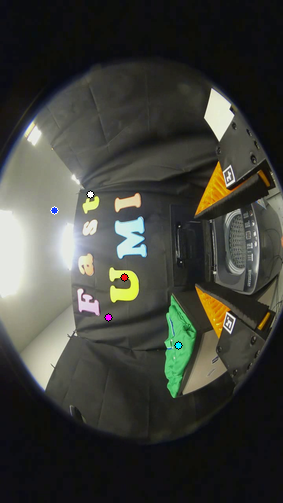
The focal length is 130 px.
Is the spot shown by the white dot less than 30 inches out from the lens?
no
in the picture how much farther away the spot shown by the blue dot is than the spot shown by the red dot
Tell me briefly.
That's about 29.0 inches.
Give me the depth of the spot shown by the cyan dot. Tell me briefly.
11.7 inches from the camera.
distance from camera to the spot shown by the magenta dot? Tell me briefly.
42.2 inches or so.
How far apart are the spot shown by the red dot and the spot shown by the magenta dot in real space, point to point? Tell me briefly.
That's roughly 18.1 inches.
